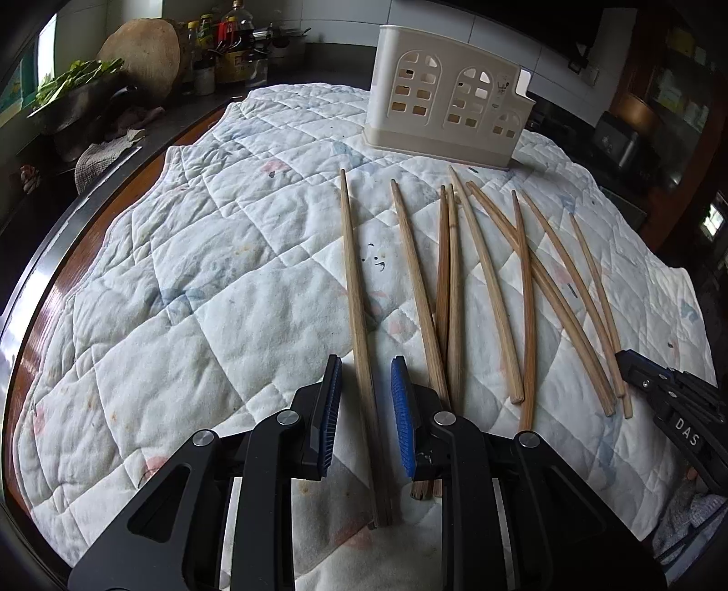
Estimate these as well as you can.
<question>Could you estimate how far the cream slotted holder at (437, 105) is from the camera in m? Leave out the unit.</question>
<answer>0.236</answer>
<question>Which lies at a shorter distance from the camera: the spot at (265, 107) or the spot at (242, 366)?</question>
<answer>spot at (242, 366)</answer>
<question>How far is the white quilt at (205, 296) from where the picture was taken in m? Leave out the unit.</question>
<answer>0.139</answer>
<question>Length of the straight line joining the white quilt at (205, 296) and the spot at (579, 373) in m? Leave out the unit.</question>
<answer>0.232</answer>
